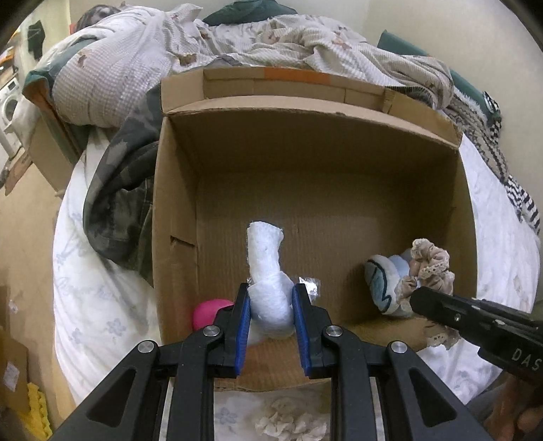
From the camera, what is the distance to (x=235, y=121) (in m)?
0.14

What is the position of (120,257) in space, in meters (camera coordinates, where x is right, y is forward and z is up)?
(-0.163, 0.192, -0.038)

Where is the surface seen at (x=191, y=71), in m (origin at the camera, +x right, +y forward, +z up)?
(-0.090, 0.194, 0.172)

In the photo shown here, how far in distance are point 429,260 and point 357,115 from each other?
0.400ft

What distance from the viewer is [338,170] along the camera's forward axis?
241 millimetres

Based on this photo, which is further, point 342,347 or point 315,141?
point 315,141

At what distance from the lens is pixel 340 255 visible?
23.0 centimetres

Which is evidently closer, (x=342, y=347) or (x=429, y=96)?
(x=342, y=347)

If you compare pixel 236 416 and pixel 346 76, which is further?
pixel 346 76

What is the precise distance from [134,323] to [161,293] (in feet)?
0.42

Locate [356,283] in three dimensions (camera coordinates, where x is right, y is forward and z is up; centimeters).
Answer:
(9.6, 22.5, -7.0)

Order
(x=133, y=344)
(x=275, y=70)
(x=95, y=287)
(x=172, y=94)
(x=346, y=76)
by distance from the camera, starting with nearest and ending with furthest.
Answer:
(x=172, y=94) < (x=133, y=344) < (x=95, y=287) < (x=275, y=70) < (x=346, y=76)

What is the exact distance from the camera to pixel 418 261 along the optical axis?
13.3 cm

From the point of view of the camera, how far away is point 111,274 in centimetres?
19.7

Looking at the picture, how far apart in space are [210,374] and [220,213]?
0.18 metres

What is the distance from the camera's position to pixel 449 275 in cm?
11.0

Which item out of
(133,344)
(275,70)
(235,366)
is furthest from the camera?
(275,70)

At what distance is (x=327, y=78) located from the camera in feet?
0.90

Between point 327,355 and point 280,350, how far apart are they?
0.375 ft

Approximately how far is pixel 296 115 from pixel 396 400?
6.50 inches

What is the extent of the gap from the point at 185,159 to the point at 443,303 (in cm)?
22.2

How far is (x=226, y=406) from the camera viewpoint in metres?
0.15

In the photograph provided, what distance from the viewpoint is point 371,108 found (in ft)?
0.98
